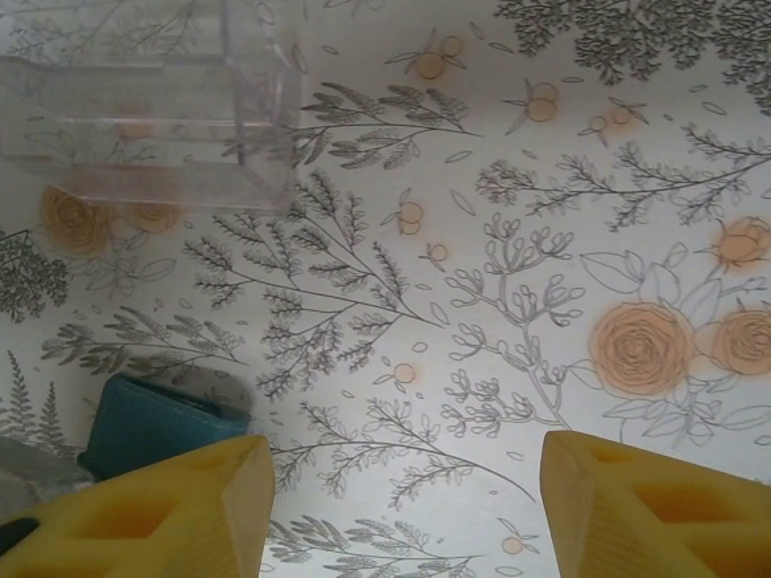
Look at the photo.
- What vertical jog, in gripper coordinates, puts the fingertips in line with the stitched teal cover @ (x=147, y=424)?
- 4 in down
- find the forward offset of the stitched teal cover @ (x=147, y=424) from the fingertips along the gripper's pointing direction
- 4 in
